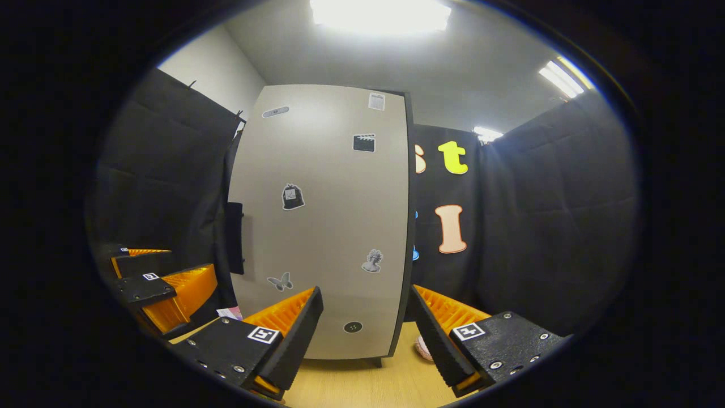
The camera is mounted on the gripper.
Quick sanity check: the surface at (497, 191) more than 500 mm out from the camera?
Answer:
yes
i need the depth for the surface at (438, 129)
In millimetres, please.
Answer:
1079 mm
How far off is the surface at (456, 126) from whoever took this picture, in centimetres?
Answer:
111.1 cm
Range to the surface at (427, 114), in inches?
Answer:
45.0 in
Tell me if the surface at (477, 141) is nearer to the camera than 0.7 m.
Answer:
no
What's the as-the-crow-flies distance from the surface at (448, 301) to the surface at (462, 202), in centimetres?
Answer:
94.3 cm
